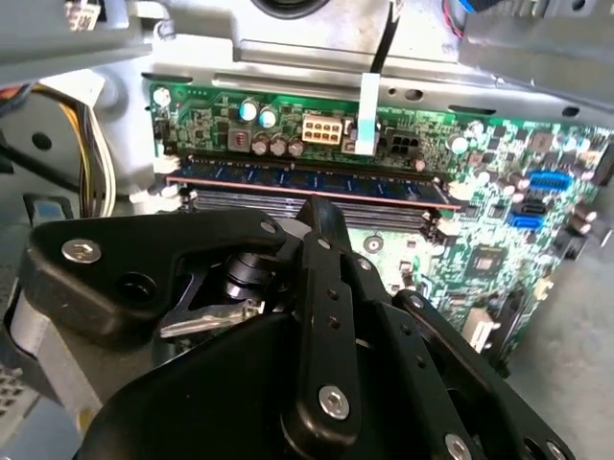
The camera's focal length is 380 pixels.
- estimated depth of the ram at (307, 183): 0.18 metres
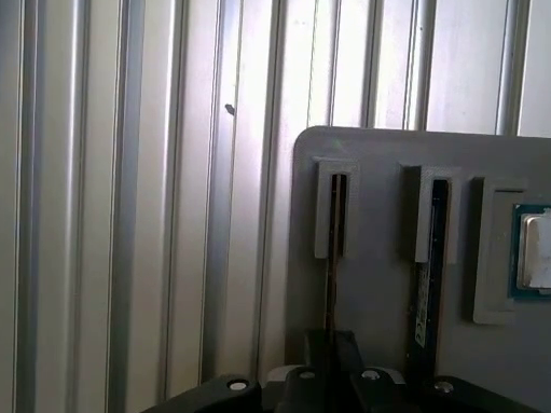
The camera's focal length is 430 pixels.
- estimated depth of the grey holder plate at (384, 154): 0.17 metres
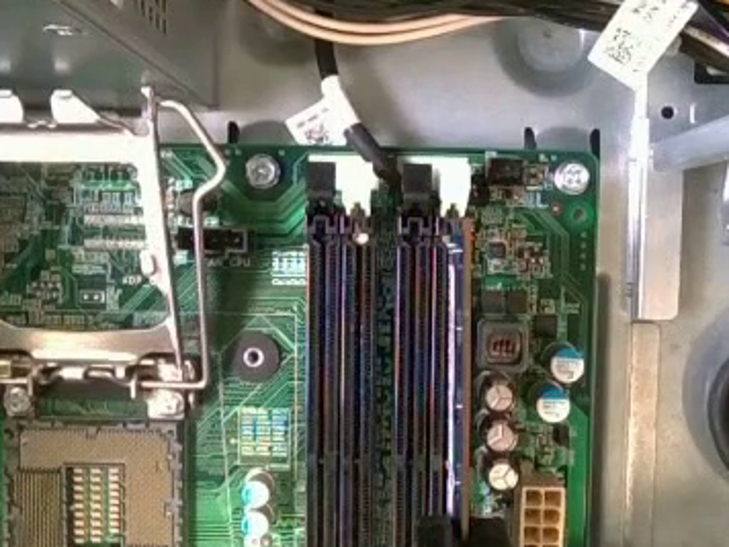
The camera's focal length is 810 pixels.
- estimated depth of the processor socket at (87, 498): 0.19 metres
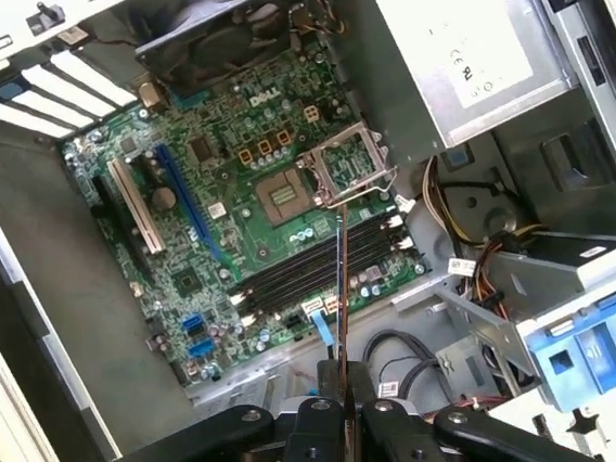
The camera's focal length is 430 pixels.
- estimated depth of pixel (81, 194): 0.38 metres
